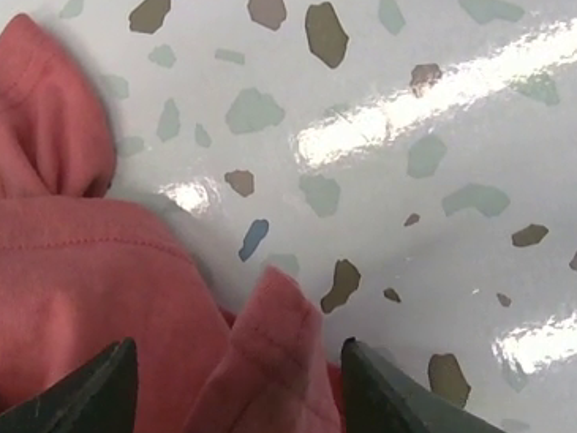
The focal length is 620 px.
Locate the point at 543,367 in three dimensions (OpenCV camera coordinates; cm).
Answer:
(8.0, 4.8, 19.8)

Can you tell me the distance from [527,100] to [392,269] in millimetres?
65

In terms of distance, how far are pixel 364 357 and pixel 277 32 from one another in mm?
120

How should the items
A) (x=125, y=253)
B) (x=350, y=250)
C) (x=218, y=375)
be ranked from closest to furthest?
(x=218, y=375) < (x=125, y=253) < (x=350, y=250)

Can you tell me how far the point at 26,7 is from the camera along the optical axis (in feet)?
0.743

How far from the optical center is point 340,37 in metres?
0.205

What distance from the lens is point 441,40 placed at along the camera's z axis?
19.8 cm

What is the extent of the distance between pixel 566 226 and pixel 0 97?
19.1cm

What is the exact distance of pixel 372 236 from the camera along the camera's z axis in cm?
20.6

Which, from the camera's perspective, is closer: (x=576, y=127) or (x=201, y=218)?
(x=576, y=127)

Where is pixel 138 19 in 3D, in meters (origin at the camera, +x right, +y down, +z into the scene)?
(-0.052, -0.067, 0.218)

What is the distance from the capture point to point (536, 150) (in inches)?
7.66

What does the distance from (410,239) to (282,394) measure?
0.276 feet

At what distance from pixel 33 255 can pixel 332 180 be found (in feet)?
0.317

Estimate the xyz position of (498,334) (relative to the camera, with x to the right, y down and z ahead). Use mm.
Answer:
(67, 38, 200)

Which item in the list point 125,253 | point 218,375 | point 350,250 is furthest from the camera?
point 350,250

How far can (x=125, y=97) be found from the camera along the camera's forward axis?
0.221 m

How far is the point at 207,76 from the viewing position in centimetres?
21.4

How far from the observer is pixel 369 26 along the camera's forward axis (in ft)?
0.665

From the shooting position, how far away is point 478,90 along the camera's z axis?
0.197 metres

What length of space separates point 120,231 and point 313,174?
6.5 cm

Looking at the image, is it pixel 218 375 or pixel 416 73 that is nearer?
pixel 218 375

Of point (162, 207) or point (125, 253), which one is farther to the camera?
point (162, 207)
